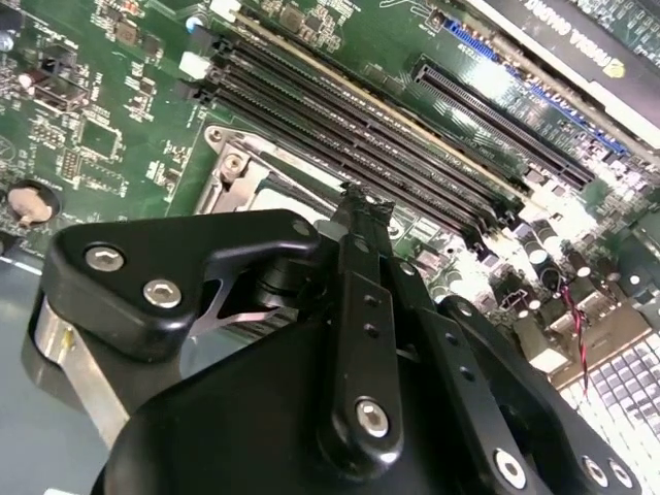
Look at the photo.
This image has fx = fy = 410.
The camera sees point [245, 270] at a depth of 0.107 m.
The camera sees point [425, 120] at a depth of 0.169 m.
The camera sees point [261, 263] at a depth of 0.103 m.
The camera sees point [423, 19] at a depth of 0.148 m.
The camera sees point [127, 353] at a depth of 0.070 m.
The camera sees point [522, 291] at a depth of 0.207 m.
